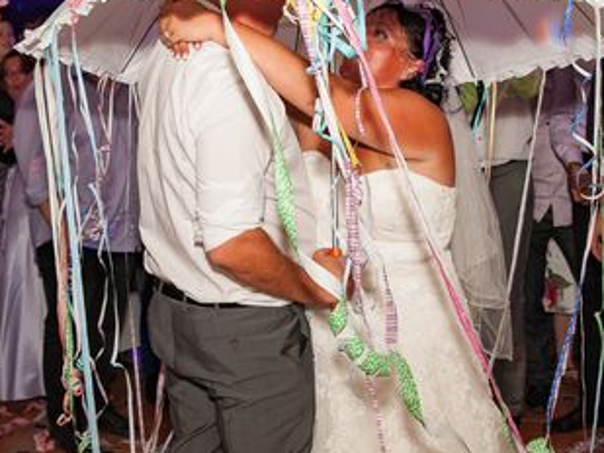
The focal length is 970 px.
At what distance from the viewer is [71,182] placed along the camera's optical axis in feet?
6.29

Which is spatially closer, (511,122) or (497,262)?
(497,262)

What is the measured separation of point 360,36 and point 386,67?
0.72 meters

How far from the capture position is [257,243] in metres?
1.95

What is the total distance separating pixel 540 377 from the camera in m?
4.47

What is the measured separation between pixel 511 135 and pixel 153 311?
7.11 ft

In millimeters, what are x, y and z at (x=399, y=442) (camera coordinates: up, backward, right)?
(-498, -2225, 225)

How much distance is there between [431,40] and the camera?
7.79 ft

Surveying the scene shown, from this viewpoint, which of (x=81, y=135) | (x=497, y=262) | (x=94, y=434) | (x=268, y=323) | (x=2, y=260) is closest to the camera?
(x=94, y=434)

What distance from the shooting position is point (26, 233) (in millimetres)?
4410

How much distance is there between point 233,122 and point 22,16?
4.91 metres

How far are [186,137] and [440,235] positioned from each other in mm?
684

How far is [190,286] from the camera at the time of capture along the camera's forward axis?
2.13m

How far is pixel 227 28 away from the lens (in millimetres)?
1736

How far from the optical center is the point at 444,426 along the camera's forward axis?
2286 mm

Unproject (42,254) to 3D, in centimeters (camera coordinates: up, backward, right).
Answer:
(-12, -407, -108)

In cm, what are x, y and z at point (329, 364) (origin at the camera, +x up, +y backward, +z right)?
(-32, -228, 6)

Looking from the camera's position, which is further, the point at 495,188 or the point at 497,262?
the point at 495,188

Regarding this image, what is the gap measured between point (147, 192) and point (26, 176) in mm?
1751

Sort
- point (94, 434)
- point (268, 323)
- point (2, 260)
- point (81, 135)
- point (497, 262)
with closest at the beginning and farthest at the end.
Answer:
point (94, 434) < point (268, 323) < point (497, 262) < point (81, 135) < point (2, 260)

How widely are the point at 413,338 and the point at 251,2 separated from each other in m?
0.86

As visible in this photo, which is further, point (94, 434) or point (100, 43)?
point (100, 43)

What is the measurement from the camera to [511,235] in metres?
4.09
